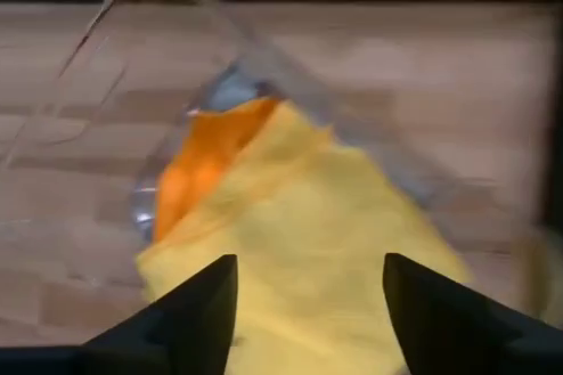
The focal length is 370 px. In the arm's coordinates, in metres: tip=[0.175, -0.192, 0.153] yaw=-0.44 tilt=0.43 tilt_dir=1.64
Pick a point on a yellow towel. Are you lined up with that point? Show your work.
Yellow towel: pixel (307, 228)
Where the gripper would land: (341, 239)
Gap right in the image ~ -0.021 m
Gap up in the image ~ 0.007 m
Image right, in the arm's axes = (cos(yaw), sin(yaw)) = (cos(-0.44), sin(-0.44)) = (0.905, -0.426)
Image up, in the arm's axes = (-sin(yaw), cos(yaw)) = (0.426, 0.905)
Move = gap right * image right + gap up * image up = -0.021 * (0.905, -0.426) + 0.007 * (0.426, 0.905) = (-0.016, 0.015) m
Goal = tip + move = (0.175, -0.192) + (-0.016, 0.015) = (0.159, -0.177) m
Distance to move = sqrt((-0.016)**2 + 0.015**2) = 0.022 m
Lined up (within 0.02 m)? 0.022 >= 0.02, so no
